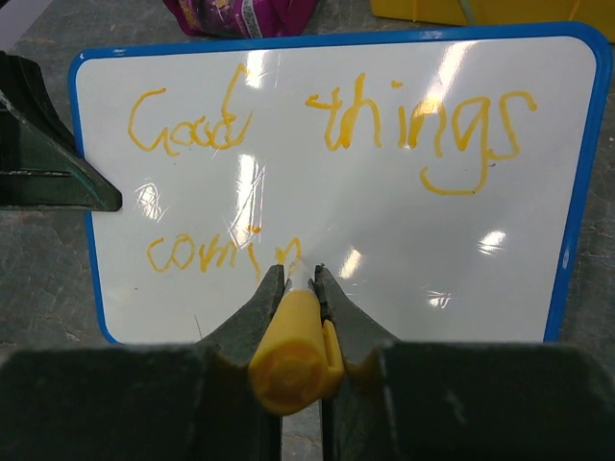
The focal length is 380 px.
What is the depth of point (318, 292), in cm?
11.9
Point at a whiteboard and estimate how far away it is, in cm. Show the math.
Location: (235, 151)
Edge pixels: (123, 203), (588, 180)
Size in pixels = √((588 − 123)² + (203 − 180)²) = 466 px
Actual size ≈ 26.4 cm
Distance from the camera = focal length × actual size / size in pixels = 380 × 26.4 / 466 = 21.5 cm
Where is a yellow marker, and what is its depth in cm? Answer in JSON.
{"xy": [295, 369], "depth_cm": 6.6}
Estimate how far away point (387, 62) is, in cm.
17.9
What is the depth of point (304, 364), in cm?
6.6
